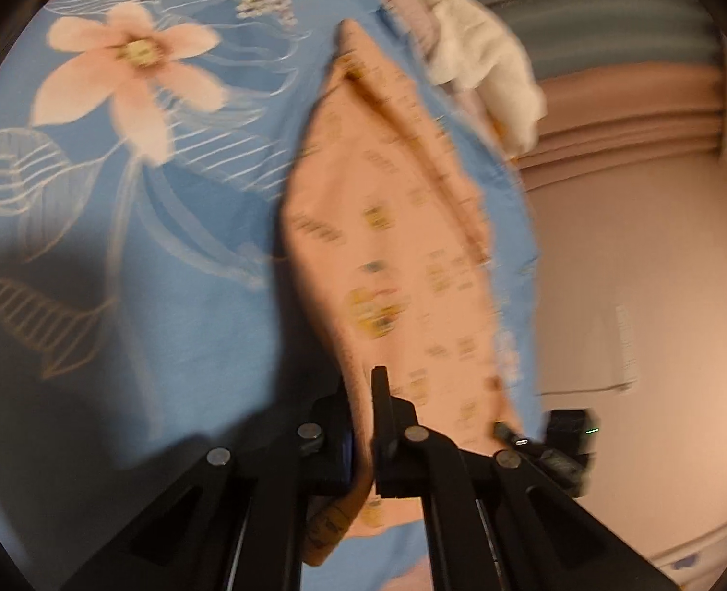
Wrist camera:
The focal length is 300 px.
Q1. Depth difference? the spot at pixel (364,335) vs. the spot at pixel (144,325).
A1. 7.1 cm

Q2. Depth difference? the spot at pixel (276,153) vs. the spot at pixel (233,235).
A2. 2.5 cm

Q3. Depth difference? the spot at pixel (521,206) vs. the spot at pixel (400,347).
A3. 62.5 cm

